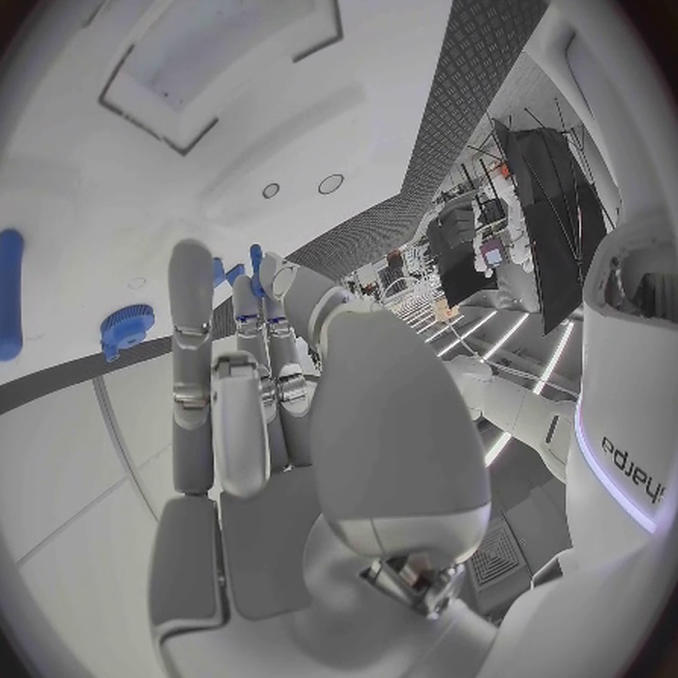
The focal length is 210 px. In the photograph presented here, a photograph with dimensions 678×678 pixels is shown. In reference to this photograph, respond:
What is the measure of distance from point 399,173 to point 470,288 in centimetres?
308.4

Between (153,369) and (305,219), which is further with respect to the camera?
(153,369)

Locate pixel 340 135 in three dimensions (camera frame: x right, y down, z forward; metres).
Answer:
(0.003, -0.100, 0.103)

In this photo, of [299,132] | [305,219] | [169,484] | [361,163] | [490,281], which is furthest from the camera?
[490,281]

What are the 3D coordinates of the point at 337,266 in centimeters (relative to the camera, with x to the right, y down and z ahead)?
(-0.3, -12.8, 44.1)

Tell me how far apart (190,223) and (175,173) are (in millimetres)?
41

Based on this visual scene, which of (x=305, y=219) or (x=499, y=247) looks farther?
(x=499, y=247)

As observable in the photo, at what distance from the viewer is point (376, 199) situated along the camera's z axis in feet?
0.703

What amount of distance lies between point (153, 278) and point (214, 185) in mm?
95

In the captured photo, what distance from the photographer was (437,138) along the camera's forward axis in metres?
0.147

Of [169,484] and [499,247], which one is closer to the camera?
[169,484]

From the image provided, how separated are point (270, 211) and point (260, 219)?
1.0cm

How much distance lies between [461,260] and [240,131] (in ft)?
10.098

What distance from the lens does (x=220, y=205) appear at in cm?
10.7

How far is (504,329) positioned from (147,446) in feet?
13.879

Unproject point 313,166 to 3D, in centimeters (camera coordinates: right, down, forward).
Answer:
(-1.6, -9.3, 11.9)

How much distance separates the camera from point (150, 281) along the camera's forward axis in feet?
0.409

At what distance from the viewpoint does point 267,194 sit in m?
0.123

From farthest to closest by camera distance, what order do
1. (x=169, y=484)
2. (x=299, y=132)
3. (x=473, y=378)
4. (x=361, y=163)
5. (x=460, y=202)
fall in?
(x=460, y=202) > (x=169, y=484) > (x=473, y=378) > (x=361, y=163) > (x=299, y=132)

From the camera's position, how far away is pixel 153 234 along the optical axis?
3.47 inches

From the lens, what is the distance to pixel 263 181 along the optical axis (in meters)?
0.109

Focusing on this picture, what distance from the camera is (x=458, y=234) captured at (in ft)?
4.967

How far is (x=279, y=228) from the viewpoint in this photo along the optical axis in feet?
0.572
